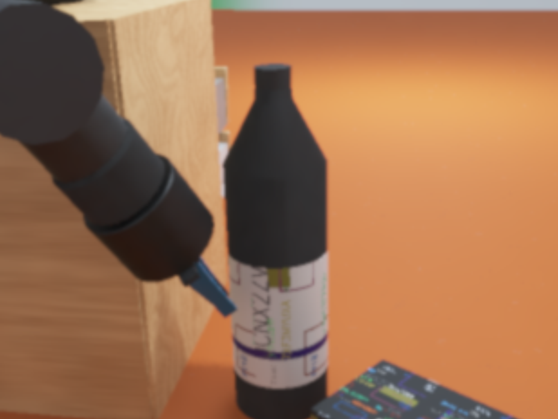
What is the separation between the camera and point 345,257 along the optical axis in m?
0.962

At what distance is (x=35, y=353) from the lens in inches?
24.42

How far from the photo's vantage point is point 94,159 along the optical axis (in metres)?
0.430

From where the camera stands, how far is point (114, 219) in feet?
1.498

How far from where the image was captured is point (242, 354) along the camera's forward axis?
2.008 feet

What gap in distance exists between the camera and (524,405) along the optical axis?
64.1 cm

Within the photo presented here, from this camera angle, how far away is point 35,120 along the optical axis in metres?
0.385
